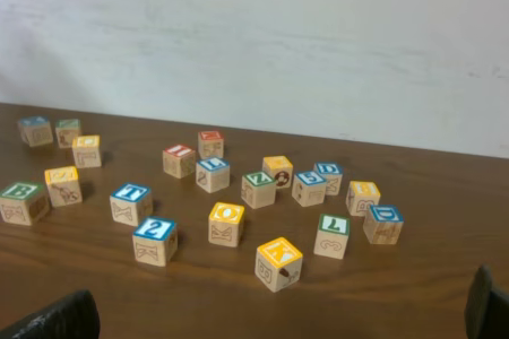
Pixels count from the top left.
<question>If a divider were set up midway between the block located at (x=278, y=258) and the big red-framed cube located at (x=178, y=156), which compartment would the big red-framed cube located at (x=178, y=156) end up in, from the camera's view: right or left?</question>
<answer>Left</answer>
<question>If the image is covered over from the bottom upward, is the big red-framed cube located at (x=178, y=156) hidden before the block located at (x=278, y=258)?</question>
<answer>No</answer>
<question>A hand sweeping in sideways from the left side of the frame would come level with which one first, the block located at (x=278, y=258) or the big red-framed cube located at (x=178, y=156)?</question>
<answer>The big red-framed cube</answer>
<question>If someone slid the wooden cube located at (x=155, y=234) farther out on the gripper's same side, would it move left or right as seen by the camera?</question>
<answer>Left</answer>
